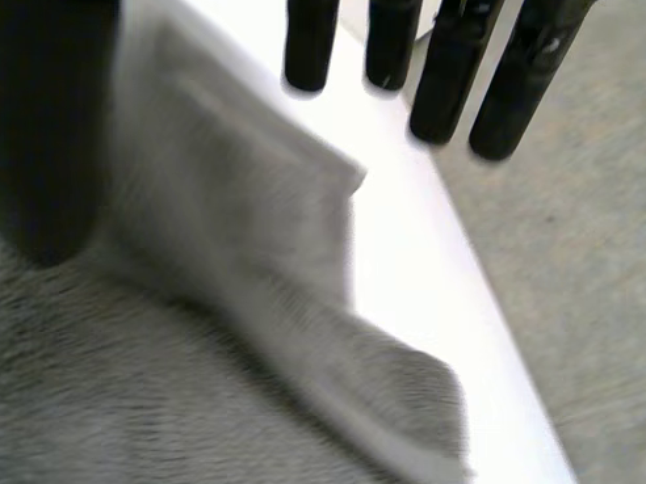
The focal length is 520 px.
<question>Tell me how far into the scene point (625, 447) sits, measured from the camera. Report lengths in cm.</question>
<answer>53.2</answer>
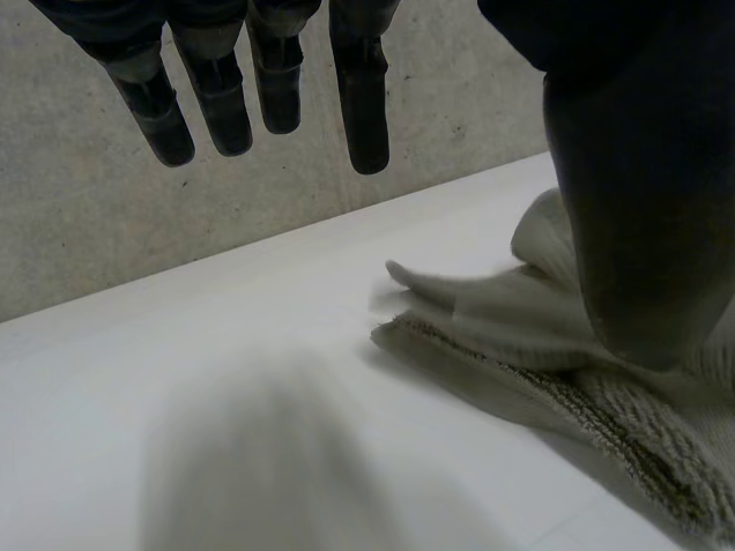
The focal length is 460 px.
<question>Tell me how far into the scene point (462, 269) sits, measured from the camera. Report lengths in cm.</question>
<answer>44.6</answer>
